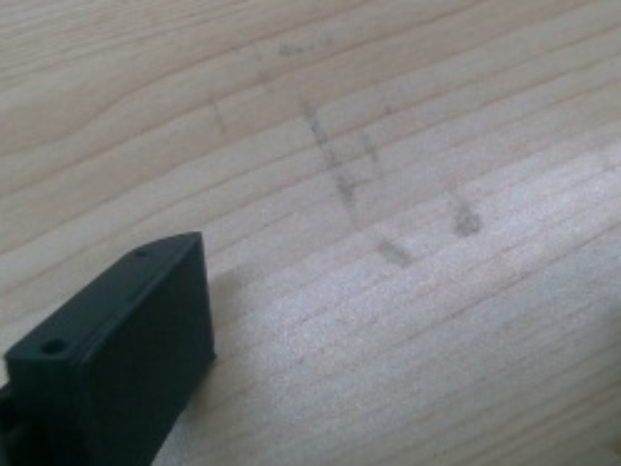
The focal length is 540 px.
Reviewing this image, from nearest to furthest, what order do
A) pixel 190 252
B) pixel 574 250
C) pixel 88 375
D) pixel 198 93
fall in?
pixel 88 375, pixel 190 252, pixel 574 250, pixel 198 93

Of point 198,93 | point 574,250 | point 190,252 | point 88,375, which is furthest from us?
point 198,93

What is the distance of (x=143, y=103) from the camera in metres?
0.13

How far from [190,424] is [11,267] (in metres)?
0.05

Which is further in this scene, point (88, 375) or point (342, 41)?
point (342, 41)

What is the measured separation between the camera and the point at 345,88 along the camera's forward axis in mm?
125

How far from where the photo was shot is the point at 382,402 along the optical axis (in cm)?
10.2

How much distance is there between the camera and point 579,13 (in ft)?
0.42

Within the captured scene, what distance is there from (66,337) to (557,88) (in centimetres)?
11.2

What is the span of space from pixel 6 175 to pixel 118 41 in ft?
0.13

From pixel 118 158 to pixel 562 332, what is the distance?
0.10 m

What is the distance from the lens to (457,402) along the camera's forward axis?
0.329 feet

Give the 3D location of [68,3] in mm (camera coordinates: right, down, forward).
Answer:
(-58, -56, 140)

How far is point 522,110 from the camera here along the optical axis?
119 mm

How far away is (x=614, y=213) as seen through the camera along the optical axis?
10.9 centimetres

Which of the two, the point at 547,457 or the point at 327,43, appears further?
the point at 327,43

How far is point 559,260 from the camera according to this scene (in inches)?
4.21

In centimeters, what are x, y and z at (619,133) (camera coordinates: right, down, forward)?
(7.1, -2.3, 11.5)

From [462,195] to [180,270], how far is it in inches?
2.43

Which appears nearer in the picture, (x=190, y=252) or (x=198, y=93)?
(x=190, y=252)

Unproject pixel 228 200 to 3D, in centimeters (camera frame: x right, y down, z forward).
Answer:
(-1.7, -0.7, 11.8)

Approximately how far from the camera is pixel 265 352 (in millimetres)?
107

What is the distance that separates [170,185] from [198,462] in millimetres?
56
